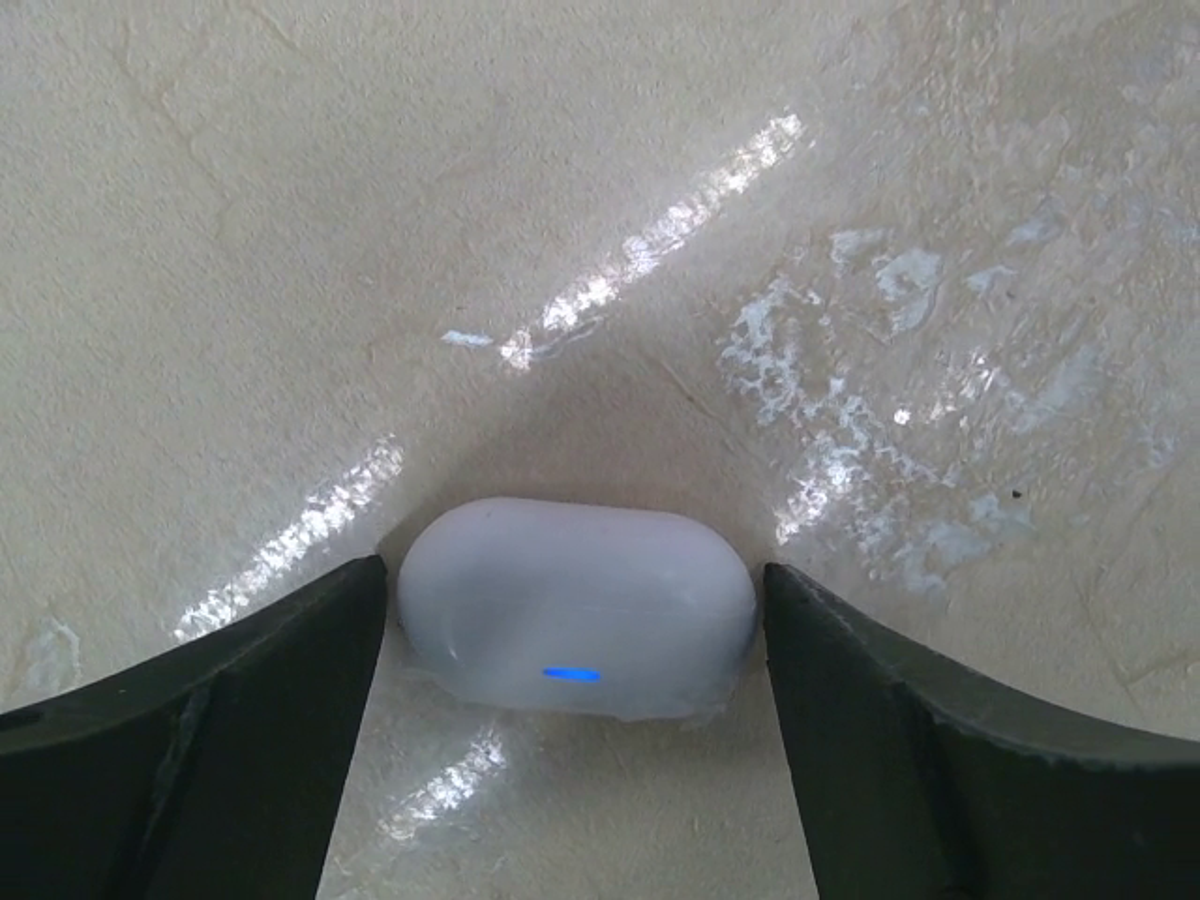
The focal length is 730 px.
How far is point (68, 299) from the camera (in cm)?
14.4
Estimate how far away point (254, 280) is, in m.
0.14
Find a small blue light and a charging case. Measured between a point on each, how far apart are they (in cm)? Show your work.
Small blue light: pixel (552, 674), depth ≈ 13.3 cm
Charging case: pixel (565, 608), depth ≈ 13.0 cm
Difference across the image ≈ 1.3 cm
Depth difference = 13.3 - 13.0 = 0.3 cm
Straight-line distance = √(difference across the image² + depth difference²) = √(1.3² + 0.3²) = 1.3 cm
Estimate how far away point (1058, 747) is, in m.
0.06
